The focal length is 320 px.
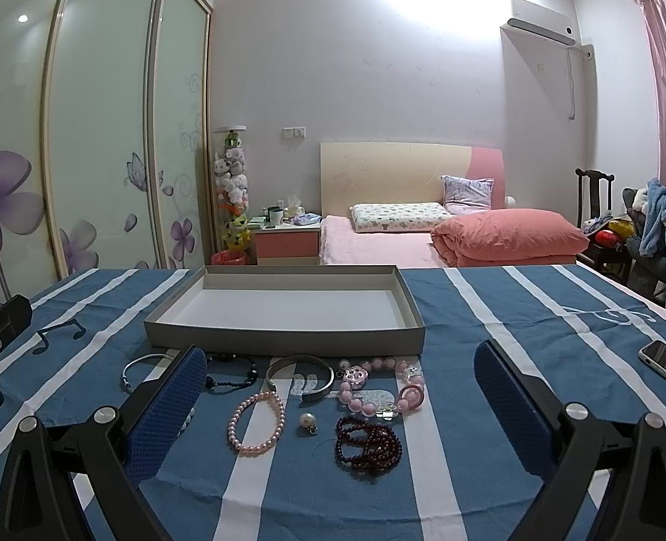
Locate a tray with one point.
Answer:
(284, 330)

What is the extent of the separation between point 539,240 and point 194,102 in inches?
91.39

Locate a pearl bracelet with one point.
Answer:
(257, 421)

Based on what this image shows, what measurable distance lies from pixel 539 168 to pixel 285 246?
2.284 metres

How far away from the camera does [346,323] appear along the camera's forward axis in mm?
415

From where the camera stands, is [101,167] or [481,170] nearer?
[101,167]

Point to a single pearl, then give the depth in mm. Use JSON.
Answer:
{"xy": [307, 420], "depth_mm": 246}

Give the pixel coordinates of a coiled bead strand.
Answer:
(368, 440)

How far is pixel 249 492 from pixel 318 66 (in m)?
2.563

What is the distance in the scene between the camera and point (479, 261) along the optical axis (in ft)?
4.223

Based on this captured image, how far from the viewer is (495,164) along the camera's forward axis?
227.4 cm

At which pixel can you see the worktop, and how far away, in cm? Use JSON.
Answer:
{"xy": [524, 330], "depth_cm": 36.5}

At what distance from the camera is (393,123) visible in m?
2.253

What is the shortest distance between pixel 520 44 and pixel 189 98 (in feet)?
9.186

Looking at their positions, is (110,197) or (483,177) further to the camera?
(483,177)

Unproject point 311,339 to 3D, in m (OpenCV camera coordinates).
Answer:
(-0.022, 0.072, 0.332)

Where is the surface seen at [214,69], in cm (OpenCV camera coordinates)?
(-95.1, -157.1, 206.9)

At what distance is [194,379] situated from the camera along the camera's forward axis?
99 millimetres

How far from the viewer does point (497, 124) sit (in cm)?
223.8

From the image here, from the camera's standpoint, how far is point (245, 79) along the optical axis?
2.117 metres

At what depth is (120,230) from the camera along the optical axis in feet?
4.169

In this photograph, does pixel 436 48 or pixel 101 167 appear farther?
pixel 436 48
